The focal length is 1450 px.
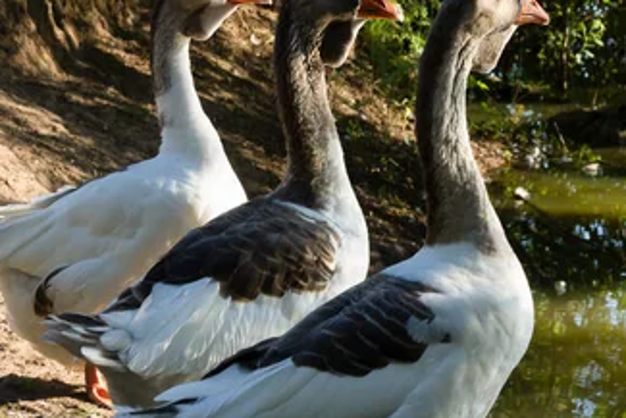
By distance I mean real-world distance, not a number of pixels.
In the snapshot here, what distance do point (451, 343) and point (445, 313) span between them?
0.08 m

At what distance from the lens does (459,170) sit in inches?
169

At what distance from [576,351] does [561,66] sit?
754 cm

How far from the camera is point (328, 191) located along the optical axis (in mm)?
5319

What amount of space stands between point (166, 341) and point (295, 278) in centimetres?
55

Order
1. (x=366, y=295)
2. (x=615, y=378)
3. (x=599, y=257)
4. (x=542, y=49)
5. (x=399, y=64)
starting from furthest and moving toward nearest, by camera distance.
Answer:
(x=542, y=49) → (x=399, y=64) → (x=599, y=257) → (x=615, y=378) → (x=366, y=295)

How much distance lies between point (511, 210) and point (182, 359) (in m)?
6.59

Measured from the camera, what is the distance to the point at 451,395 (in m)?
3.84

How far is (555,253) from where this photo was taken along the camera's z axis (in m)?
9.94

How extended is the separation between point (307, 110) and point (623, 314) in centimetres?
382

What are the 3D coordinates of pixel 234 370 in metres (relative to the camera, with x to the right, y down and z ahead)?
(-0.22, 0.45, 4.02)

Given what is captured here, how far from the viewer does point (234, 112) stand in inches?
422

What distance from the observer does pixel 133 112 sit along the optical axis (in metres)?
10.2

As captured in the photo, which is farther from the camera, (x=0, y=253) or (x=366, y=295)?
(x=0, y=253)

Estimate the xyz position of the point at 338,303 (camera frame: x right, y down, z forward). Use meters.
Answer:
(0.07, 0.27, 4.11)

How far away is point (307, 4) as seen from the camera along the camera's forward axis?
5.58m

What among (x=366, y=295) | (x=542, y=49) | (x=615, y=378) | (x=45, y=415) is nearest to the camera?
(x=366, y=295)

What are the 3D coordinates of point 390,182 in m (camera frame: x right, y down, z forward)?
(0.56, -0.20, 10.65)

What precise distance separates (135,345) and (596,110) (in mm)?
9844

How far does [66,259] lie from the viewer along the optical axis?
5.57 m

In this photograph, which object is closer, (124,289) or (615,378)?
(124,289)

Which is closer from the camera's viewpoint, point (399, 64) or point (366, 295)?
point (366, 295)

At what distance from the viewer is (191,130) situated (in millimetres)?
5868
